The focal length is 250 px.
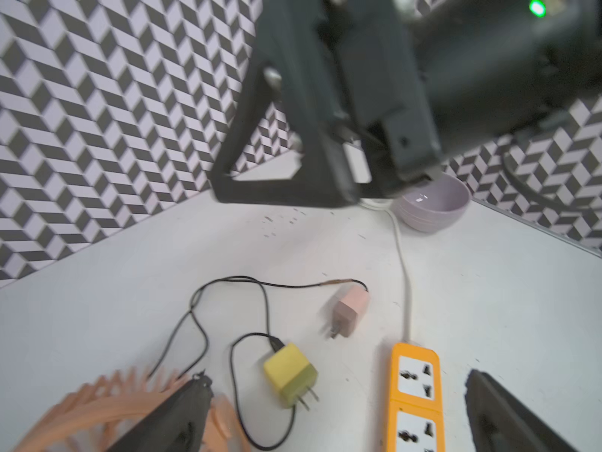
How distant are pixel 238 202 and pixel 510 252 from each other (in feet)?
1.434

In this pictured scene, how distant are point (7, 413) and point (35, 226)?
0.239 m

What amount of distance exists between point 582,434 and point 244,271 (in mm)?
387

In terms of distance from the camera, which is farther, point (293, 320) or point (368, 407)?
point (293, 320)

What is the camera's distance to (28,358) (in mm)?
284

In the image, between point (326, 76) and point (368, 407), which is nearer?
point (326, 76)

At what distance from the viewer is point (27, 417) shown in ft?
0.809

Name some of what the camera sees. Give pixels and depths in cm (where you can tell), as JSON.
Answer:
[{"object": "lilac bowl", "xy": [437, 203]}, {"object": "yellow plug", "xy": [290, 376], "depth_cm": 24.1}, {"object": "orange-yellow power strip", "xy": [415, 394], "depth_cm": 23.3}, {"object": "pink plug", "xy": [348, 313], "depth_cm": 27.9}]

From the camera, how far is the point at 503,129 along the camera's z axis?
101 mm

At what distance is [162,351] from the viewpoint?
0.937ft

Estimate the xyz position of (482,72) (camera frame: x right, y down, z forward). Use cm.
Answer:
(6.3, -5.0, 8.9)

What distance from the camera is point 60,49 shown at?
322 millimetres

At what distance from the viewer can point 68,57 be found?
1.084 ft

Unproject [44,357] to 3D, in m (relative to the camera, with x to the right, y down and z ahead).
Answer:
(-0.292, 0.140, 0.285)

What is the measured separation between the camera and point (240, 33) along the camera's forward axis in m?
0.474

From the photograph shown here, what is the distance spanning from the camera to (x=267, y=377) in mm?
266

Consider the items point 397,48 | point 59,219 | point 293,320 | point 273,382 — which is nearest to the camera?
point 397,48

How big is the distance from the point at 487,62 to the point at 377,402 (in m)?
0.273
